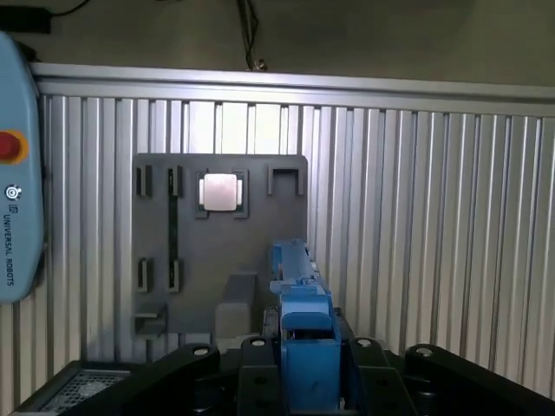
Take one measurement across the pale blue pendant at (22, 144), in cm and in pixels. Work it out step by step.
True span: about 26.6 cm
Endpoints: (22, 56), (22, 298)
Apparent span = 298 - 56 = 242 px
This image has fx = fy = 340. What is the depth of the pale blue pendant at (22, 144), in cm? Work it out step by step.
Distance = focal length * true span / apparent span = 340 * 26.6 / 242 = 37.4 cm
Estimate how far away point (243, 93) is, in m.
0.406
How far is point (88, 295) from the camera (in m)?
0.410
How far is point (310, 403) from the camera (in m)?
0.111
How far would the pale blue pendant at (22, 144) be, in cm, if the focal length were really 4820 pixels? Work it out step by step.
Distance = focal length * true span / apparent span = 4820 * 26.6 / 242 = 529.8 cm
